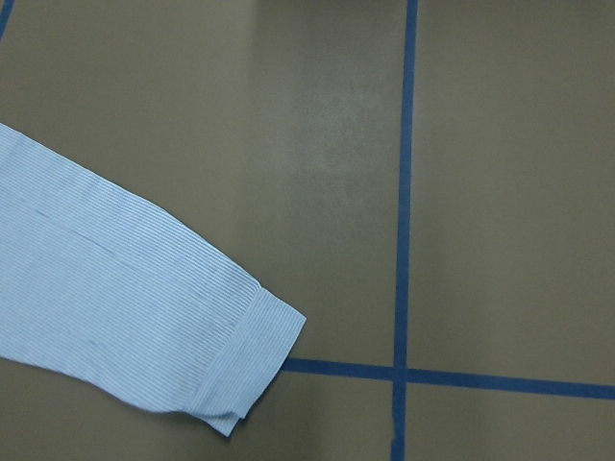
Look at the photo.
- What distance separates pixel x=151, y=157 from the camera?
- About 15.3 inches.
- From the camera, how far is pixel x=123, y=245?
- About 14.4 inches.
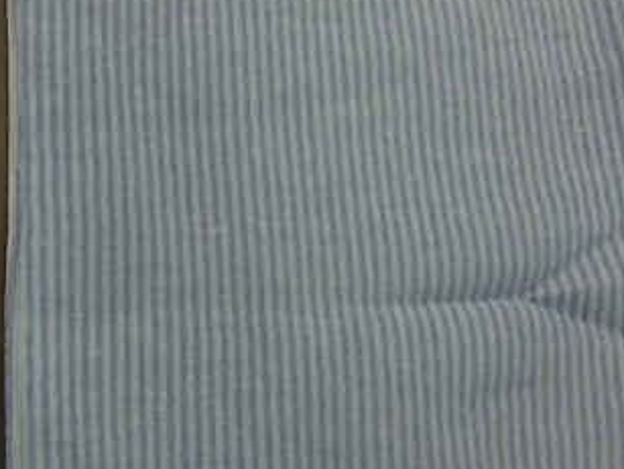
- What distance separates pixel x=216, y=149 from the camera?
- About 7.2 inches.
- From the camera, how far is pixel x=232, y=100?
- About 7.3 inches.
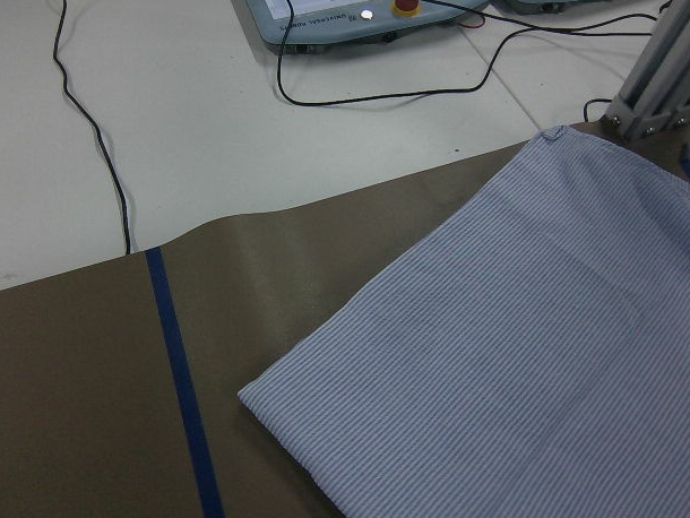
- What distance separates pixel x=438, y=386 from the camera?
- About 12.2 inches.
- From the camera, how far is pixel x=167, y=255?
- About 13.9 inches.
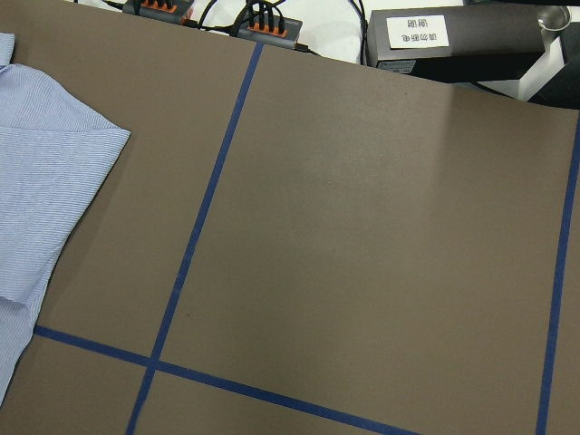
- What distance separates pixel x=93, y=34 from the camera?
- About 21.1 inches.
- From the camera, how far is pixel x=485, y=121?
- About 19.7 inches.
